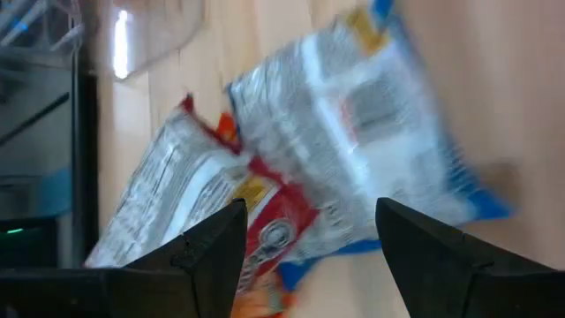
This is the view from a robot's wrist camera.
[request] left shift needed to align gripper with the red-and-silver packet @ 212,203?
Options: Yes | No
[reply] Yes
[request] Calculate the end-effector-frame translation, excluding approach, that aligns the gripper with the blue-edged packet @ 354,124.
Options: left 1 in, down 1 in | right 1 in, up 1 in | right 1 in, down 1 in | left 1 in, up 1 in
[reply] right 1 in, up 1 in
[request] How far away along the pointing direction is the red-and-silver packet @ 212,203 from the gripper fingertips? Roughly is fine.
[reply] 1 in
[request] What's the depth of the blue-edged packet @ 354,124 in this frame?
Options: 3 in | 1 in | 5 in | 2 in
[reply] 5 in
